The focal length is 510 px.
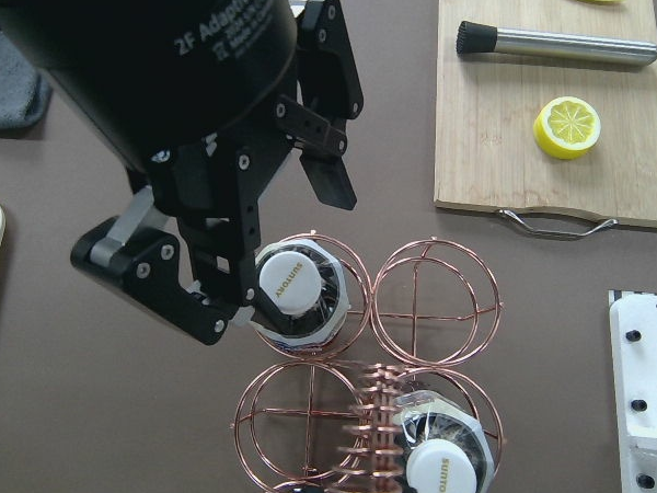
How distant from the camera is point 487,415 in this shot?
1.471 ft

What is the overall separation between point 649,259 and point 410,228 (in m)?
0.23

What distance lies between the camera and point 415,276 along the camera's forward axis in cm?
48.1

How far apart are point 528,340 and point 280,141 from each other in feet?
1.19

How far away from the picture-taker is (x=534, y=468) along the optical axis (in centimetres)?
43.6

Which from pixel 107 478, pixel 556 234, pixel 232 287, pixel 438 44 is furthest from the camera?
pixel 438 44

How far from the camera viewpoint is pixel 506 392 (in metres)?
0.45

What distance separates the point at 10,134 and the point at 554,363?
1.881 feet

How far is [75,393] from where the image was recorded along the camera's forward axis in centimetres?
44.3

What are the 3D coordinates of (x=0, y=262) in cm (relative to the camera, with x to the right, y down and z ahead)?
(-30.8, 1.5, 47.4)

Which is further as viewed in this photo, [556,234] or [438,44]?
[438,44]

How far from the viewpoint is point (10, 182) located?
49.8 centimetres

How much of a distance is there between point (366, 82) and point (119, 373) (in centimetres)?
37.5

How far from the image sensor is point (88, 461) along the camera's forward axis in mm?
427

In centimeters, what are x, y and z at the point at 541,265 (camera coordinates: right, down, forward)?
(20.3, 1.8, 48.9)

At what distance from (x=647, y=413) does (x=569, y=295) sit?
0.383ft

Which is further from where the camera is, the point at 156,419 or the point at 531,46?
the point at 531,46

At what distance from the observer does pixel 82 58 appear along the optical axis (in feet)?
0.43

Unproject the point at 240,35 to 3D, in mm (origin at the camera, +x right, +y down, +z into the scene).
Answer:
(-25, -59, 142)

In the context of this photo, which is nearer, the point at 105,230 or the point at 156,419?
the point at 105,230

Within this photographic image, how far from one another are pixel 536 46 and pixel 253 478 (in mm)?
493

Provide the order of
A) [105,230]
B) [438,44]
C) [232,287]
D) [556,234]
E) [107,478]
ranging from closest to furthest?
[105,230] → [232,287] → [107,478] → [556,234] → [438,44]

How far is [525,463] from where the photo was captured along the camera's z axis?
43.7cm
